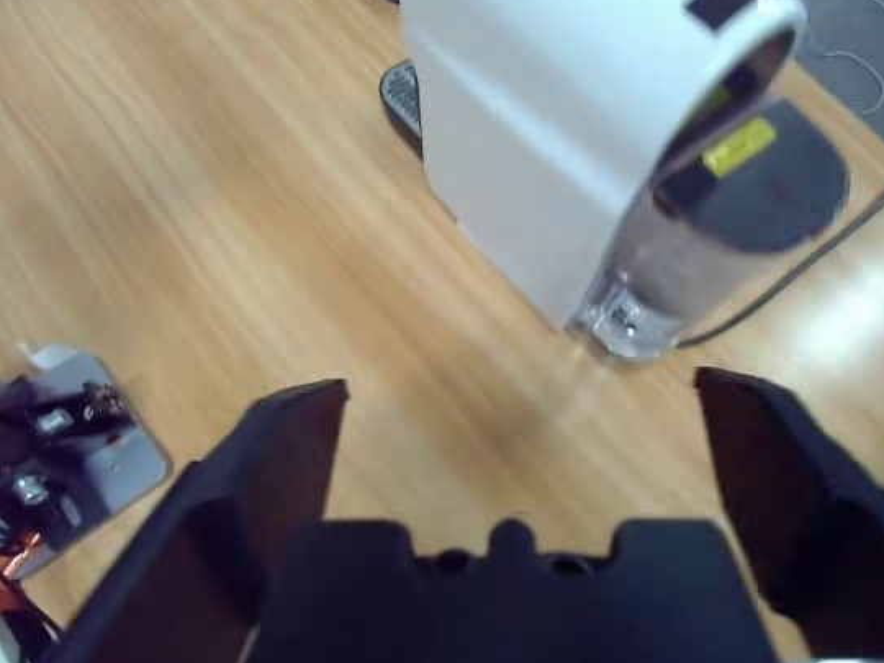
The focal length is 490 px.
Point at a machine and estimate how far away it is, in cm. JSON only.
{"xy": [568, 138], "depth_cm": 24.3}
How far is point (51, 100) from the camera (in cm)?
38.6
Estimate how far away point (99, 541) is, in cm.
29.9
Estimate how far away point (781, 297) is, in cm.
41.8
